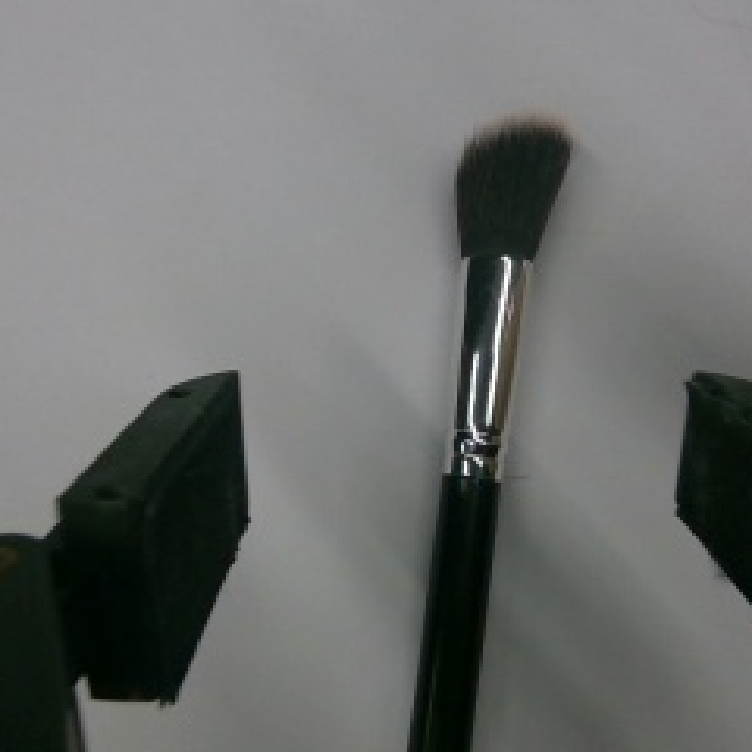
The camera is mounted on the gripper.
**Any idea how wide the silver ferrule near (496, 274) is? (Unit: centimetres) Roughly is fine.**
about 1cm

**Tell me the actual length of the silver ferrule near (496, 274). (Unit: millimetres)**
about 44mm

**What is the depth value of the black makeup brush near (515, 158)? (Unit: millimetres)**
about 140mm

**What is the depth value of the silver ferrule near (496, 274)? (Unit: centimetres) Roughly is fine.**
about 14cm

